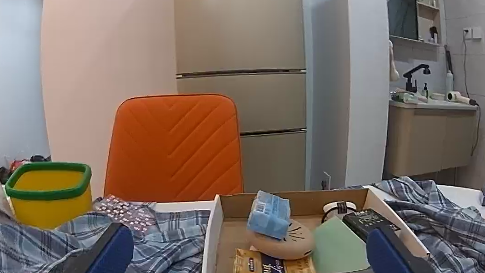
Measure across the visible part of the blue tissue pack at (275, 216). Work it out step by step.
Physical size ≈ 4.3 cm
Edges: (251, 209), (289, 221)
Size in the image = √((289 − 251)² + (221 − 209)²) = 40 px
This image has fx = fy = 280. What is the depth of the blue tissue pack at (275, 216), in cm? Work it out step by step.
Distance from the camera = focal length × physical size ÷ size in the image = 280 × 4.3 ÷ 40 = 30.1 cm
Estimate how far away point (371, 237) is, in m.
0.10
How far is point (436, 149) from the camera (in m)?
1.39
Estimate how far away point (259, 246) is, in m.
0.28
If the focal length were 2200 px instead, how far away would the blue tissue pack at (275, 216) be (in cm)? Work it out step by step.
Distance from the camera = focal length × physical size ÷ size in the image = 2200 × 4.3 ÷ 40 = 236.5 cm
